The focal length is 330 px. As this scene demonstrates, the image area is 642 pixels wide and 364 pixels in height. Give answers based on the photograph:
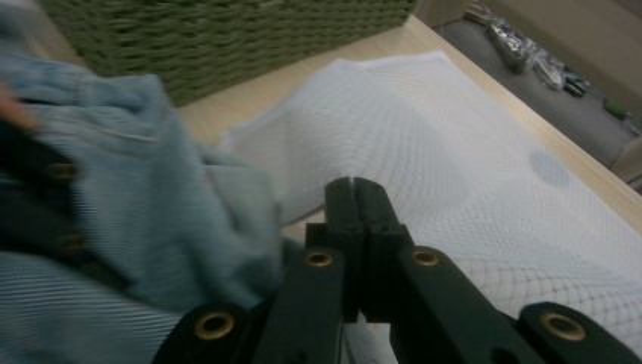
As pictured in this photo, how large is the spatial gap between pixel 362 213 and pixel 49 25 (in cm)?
34.8

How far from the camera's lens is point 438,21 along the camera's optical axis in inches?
67.53

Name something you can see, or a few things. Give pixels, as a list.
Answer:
- denim [137,188]
- mesh bag [455,152]

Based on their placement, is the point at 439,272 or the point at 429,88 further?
the point at 429,88

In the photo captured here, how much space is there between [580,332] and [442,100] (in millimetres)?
356

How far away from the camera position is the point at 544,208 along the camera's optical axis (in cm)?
32.4

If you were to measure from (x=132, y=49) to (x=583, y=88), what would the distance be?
92.14 inches

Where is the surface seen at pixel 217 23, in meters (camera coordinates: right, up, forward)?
(-0.076, 0.116, 0.241)

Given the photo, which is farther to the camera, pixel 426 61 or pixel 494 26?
pixel 494 26

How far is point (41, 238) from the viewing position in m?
0.109

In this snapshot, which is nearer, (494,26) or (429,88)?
(429,88)

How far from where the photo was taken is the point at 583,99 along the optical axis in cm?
184.6

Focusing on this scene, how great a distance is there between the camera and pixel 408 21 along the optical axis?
1.509 ft

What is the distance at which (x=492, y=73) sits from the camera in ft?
5.644

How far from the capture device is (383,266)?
0.079 meters

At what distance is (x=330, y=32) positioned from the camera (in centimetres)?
35.4

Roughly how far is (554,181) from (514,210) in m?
0.084

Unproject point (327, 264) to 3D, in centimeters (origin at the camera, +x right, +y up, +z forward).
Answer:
(0.2, -1.7, 6.9)
